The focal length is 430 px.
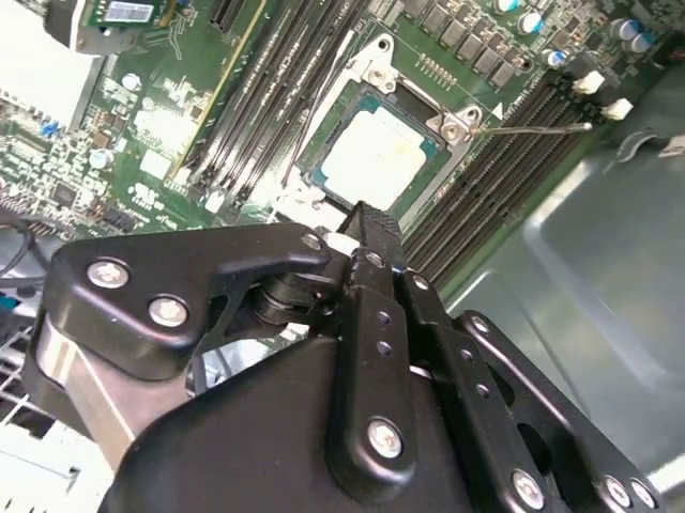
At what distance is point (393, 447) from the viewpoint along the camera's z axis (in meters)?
0.06

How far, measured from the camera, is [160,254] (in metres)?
0.08

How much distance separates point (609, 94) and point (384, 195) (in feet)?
0.38

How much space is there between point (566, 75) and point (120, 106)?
21.8 cm

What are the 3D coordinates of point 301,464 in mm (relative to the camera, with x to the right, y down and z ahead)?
(-6, 31, 62)

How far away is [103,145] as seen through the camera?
8.80 inches

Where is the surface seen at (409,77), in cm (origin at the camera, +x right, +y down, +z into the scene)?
(3.4, -8.7, 20.8)

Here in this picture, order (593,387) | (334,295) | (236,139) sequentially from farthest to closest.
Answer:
(236,139)
(593,387)
(334,295)

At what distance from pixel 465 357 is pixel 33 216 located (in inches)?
10.23

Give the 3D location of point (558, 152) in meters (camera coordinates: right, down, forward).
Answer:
(0.115, -0.054, 0.223)

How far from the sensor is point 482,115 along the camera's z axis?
0.709 feet

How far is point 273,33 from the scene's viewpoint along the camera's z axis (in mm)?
198

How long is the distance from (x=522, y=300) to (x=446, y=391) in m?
0.14

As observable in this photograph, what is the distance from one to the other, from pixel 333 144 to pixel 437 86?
0.194 feet

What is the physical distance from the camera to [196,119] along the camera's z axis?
0.22 meters

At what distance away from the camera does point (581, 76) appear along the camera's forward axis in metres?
0.19

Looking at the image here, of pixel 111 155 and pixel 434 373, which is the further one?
pixel 111 155

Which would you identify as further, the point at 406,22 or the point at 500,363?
the point at 406,22

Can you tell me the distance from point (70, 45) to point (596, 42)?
0.734ft

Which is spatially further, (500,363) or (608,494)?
(500,363)

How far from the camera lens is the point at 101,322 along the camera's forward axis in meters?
0.07

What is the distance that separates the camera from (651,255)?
0.545 ft

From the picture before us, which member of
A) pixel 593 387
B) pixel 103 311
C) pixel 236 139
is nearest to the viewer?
pixel 103 311
